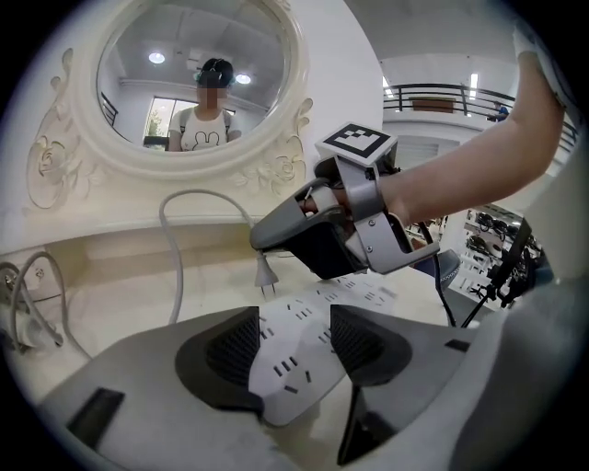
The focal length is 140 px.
Out of point [264, 188] and point [205, 250], the one further from the camera is point [264, 188].
The camera is separated from point [201, 249] by 26.0 centimetres.
In this image, the depth of point [249, 188] is roughly 30.7 centimetres.
